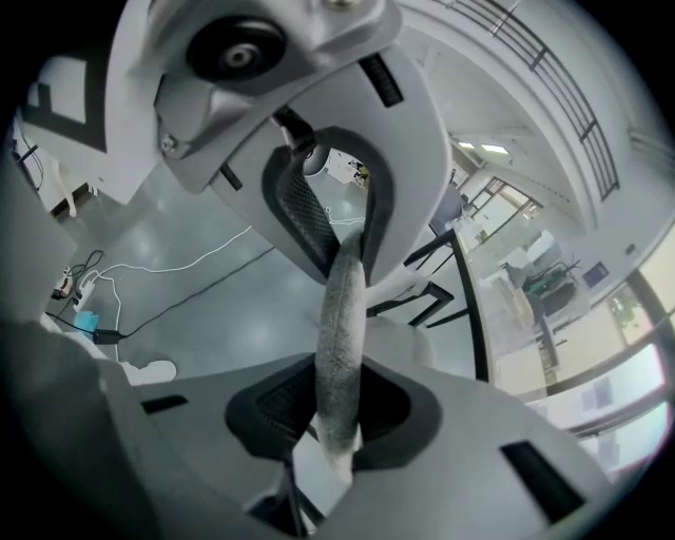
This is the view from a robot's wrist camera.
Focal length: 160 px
Of point (x=263, y=292) and point (x=262, y=359), which is a longer way from the camera? Tell me briefly. That's point (x=263, y=292).
Compute the depth of point (x=269, y=336) in camera coordinates. Tell me briefly. It's 74 centimeters away.
What is the distance between the camera and point (x=326, y=181)? Tell me briefly. 193 centimeters from the camera.
Between point (x=217, y=278) and point (x=263, y=292), how far is it? Tell me briefly. Around 28 centimeters.
Which of point (x=217, y=278) and point (x=254, y=235) is at the front, depth-wise? Tell me briefly. Point (x=217, y=278) is nearer the lens.
Measure the straight-line distance from point (x=262, y=359) to point (x=269, y=336). Tell me briefly. Around 12 centimeters, point to point.
